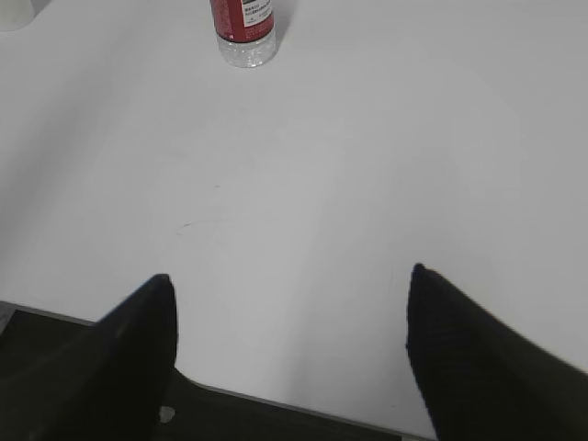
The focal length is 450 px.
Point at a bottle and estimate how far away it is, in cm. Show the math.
Pixel: (243, 22)
Endpoints: (217, 35), (274, 29)
Span in pixels = sqrt((274 - 217)^2 + (35 - 29)^2) = 57 px
Actual span: about 5.8 cm
Distance from the camera = focal length * actual span / span in pixels = 450 * 5.8 / 57 = 45.8 cm
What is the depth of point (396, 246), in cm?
36.2
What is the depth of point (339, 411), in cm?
29.7
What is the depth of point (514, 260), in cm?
35.4
